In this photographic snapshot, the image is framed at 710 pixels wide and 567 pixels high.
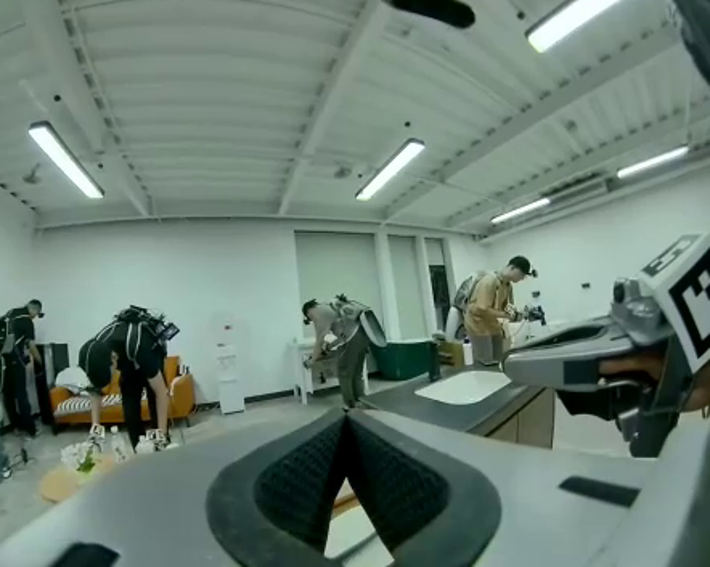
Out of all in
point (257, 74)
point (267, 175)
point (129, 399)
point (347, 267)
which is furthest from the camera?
point (347, 267)

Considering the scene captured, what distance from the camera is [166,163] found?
6.558 feet

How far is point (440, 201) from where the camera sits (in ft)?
13.33

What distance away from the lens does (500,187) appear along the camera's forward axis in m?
3.58

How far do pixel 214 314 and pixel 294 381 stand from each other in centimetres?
145.4

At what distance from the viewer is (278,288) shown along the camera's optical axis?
10.997 ft

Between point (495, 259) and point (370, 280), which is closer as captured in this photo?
point (370, 280)

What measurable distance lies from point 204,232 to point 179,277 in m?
0.72

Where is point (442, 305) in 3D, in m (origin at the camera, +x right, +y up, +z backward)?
(1.849, -0.466, -4.986)

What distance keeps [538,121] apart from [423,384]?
2.64m

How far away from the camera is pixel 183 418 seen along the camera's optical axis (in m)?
2.23

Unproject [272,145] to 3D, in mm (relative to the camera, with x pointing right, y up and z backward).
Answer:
(-813, 1398, -2188)

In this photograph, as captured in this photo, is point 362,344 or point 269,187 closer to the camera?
point 362,344

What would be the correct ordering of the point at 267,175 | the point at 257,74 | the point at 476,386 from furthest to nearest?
the point at 267,175 > the point at 257,74 > the point at 476,386

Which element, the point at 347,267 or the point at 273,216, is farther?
the point at 347,267

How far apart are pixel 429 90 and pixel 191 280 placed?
3390mm

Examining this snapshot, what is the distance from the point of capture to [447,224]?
490.4 centimetres

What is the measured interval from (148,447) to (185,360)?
93.26 inches

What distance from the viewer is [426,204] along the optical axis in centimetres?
412.4

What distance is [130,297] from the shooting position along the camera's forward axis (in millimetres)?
2420

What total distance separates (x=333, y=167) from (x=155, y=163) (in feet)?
6.53

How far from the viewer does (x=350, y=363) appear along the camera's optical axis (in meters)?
2.40

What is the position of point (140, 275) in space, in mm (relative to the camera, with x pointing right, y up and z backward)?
(-2784, 133, -2520)
